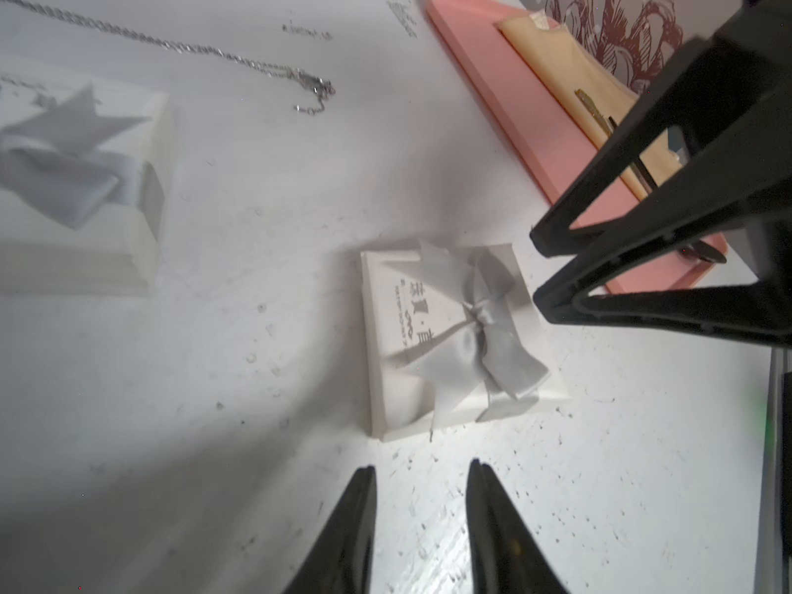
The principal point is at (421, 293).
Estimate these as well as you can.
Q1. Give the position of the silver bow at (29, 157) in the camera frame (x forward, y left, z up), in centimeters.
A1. [10.0, 11.8, 3.7]

